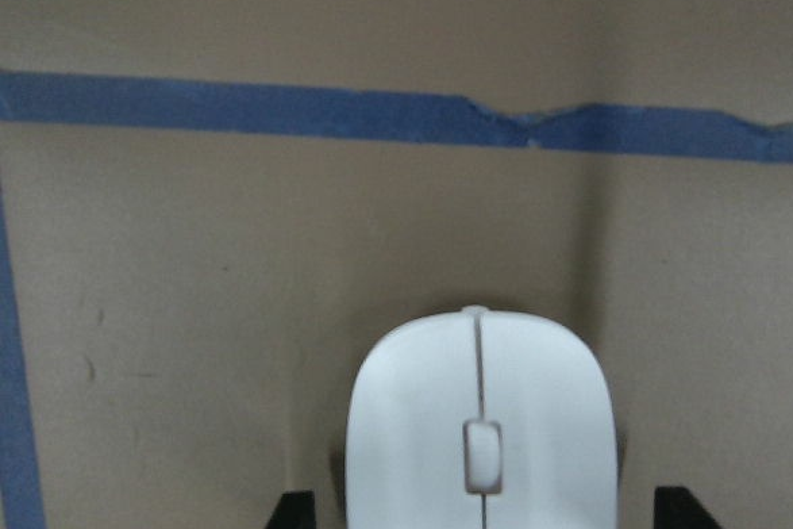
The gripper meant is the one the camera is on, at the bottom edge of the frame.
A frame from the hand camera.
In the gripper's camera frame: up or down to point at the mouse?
up
